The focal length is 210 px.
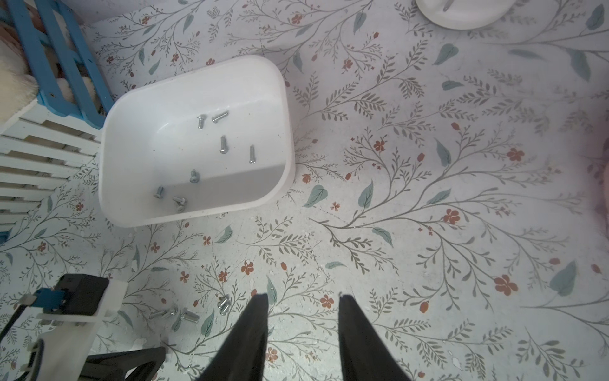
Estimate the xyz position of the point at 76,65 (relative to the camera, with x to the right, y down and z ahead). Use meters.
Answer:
(-0.355, -0.178, 0.335)

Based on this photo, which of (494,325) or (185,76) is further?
(185,76)

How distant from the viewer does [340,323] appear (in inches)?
3.65

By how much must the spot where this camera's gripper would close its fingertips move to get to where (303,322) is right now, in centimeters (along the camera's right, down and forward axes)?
(0.2, 9.7, 15.5)

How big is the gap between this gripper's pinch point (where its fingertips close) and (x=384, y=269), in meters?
0.176

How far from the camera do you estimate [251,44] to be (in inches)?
12.88

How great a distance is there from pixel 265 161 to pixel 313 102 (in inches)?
3.90

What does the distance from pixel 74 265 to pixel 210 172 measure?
26.8 centimetres

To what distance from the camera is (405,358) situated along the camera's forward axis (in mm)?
223

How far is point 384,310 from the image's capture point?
0.234m

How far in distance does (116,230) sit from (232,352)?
0.378 m

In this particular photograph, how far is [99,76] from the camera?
1.211 ft

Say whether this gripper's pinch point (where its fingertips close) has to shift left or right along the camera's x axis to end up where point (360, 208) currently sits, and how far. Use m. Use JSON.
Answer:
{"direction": "right", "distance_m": 0.070}

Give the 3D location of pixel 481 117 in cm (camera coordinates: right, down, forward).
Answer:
(20.4, -7.3, 24.2)

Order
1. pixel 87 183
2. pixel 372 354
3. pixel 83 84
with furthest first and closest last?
pixel 87 183 → pixel 83 84 → pixel 372 354

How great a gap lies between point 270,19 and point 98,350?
0.517 meters

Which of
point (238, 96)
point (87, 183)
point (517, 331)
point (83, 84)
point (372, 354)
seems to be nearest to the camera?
point (372, 354)

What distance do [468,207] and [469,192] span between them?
0.016 metres

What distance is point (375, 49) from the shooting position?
283 millimetres

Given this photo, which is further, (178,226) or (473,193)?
(178,226)

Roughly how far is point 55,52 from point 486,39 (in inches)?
23.48

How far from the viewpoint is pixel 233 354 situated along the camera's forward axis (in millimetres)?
62

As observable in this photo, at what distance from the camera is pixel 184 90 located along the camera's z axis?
0.913 feet

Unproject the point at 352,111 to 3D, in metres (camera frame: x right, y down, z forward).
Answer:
(0.066, -0.091, 0.277)

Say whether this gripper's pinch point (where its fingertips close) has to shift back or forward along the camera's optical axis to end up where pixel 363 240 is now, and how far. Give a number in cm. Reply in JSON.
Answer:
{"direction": "forward", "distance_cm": 15.5}

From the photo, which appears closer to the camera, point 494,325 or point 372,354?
point 372,354

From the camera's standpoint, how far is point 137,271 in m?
0.310
